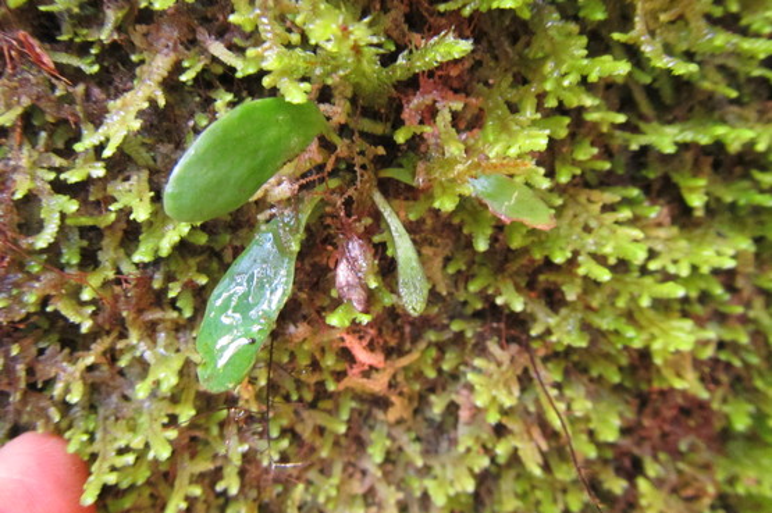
From the look of it, the elongated narrow leaf at <249, 302> is 0.076 m from the camera.
The depth at the spot at <164, 232> is 0.081 m.
The distance of the elongated narrow leaf at <249, 302> from the thin dark stem at <269, 401> is about 0.022 m.
distance from the spot at <145, 394> to the spot at <173, 369> is roughly 0.005 m
The thin dark stem at <269, 401> sits 0.091 m from the camera.
